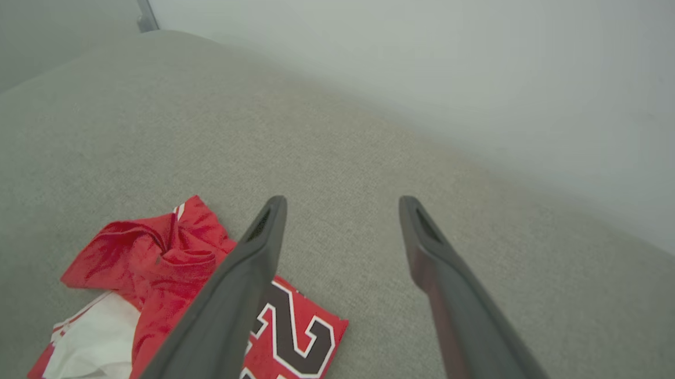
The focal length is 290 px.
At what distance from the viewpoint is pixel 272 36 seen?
69.3 cm

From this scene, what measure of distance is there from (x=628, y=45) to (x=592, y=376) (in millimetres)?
415

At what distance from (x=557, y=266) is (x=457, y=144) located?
34.5 cm

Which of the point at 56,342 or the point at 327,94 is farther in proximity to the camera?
the point at 327,94

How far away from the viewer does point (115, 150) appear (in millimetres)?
356

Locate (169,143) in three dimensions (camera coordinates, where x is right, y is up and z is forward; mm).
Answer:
(-220, 61, 367)

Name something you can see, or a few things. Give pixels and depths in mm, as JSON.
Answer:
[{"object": "garment", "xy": [161, 284], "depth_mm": 223}]

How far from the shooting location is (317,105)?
0.449 metres

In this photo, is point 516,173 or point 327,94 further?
point 516,173

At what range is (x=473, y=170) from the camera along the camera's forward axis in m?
0.385

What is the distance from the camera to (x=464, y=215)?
0.329m

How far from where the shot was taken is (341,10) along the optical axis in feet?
1.803

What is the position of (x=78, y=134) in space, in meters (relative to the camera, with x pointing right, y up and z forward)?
(-0.353, 0.076, 0.374)

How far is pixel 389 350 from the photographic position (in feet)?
0.776

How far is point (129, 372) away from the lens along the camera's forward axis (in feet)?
0.733

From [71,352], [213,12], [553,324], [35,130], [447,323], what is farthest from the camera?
[213,12]

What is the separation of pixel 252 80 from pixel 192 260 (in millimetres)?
364

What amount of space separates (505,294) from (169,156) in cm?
41.1
